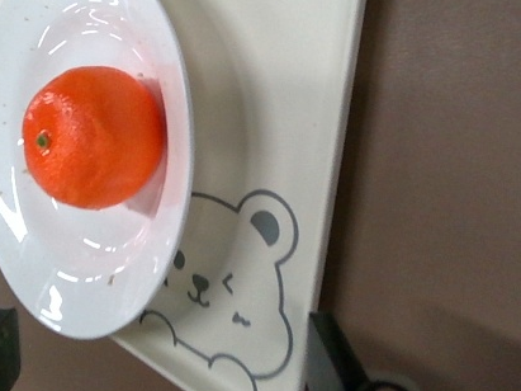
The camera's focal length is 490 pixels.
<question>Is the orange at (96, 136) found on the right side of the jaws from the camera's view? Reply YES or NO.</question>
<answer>NO</answer>
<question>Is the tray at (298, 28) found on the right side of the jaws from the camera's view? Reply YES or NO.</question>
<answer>YES</answer>
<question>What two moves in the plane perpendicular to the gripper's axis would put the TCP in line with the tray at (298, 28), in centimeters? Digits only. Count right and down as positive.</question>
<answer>[5.4, -10.3]</answer>
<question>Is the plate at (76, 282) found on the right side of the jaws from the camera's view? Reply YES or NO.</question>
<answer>NO</answer>
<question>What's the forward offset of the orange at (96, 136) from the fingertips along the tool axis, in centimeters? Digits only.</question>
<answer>6.3</answer>
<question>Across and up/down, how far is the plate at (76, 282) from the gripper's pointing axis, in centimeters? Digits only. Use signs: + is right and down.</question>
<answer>[-6.2, 3.9]</answer>
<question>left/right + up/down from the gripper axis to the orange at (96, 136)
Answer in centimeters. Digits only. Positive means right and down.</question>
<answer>[-3.5, -5.6]</answer>
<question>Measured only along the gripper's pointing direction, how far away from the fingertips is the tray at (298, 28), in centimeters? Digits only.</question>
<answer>5.9</answer>
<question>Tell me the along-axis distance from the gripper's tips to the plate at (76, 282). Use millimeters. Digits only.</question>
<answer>128</answer>
